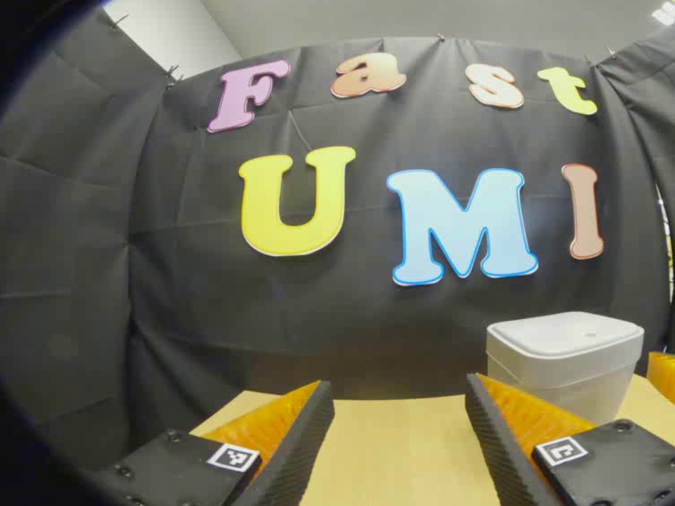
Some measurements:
1. Locate the wooden desktop with one point.
x=395, y=473
2. How much distance separates the camera from pixel x=388, y=279?
The camera is 775 millimeters from pixel x=388, y=279.
